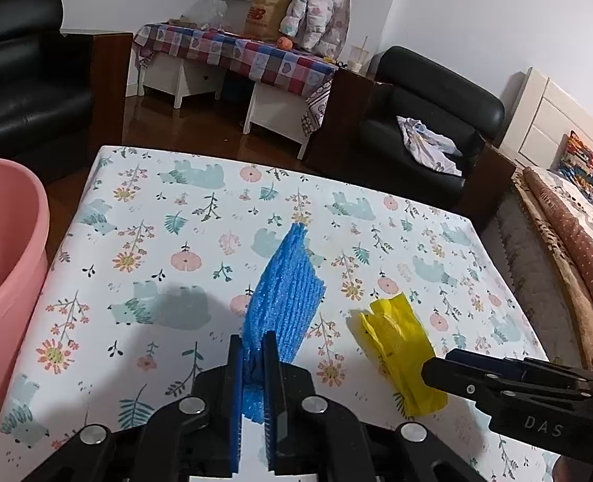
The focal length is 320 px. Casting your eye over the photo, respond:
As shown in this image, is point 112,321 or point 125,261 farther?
point 125,261

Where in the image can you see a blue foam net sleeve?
(281, 303)

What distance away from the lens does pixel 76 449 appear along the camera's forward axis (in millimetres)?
47

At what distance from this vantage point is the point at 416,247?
362 mm

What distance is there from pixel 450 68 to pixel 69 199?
6.960 ft

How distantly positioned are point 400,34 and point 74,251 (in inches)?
84.56

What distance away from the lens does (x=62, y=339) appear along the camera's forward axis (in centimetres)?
14.2

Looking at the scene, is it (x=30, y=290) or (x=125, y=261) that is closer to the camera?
(x=30, y=290)

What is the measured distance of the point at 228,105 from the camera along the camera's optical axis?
207.9 cm

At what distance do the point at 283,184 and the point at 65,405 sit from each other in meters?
0.295

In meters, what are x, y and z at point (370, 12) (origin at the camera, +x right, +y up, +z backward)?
(0.501, 1.392, -1.570)

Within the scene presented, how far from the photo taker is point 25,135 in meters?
0.681

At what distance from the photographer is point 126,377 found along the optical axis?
0.148 meters

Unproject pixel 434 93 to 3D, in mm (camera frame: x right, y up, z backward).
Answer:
(816, 844, -1591)

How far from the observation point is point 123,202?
252 mm

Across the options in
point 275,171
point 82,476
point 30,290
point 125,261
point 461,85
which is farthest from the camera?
point 461,85

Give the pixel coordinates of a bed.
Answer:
[575, 230]

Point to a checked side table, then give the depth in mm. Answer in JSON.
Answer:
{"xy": [236, 52], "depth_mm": 1460}

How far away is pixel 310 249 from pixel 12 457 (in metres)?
0.275

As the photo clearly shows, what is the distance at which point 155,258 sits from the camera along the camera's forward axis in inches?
8.73
